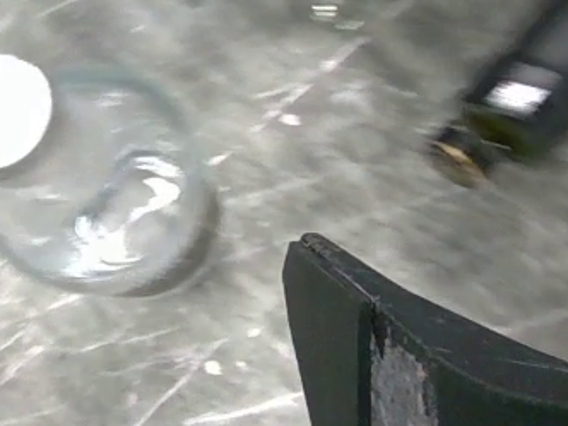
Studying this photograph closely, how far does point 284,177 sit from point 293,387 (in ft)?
0.367

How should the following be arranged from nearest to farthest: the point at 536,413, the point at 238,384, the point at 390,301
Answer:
the point at 536,413 → the point at 390,301 → the point at 238,384

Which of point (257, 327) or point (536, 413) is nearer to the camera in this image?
point (536, 413)

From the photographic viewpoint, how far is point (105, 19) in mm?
430

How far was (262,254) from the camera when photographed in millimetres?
413

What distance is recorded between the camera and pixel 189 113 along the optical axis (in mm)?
424

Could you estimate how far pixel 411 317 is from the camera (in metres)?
0.101

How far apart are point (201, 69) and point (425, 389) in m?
0.364

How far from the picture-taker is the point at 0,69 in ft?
0.657

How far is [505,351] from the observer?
9.1cm

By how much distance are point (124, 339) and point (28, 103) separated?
23.1cm

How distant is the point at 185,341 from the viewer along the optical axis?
16.01 inches

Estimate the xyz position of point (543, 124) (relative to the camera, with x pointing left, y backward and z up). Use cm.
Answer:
(-6.1, -19.3, 2.2)

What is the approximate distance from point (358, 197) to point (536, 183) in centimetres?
9.0

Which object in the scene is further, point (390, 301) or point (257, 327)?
point (257, 327)

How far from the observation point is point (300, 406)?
403 mm

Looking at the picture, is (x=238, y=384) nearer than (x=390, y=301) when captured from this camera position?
No

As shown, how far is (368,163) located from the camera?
419mm

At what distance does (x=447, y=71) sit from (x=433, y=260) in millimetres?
104

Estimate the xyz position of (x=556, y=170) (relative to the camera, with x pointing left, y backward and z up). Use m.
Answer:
(-0.139, -0.419, 0.024)

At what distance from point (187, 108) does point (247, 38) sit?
54mm

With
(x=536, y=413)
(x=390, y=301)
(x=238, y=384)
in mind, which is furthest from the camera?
(x=238, y=384)

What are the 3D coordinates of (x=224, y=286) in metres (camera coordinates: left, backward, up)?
(0.033, -0.411, -0.040)
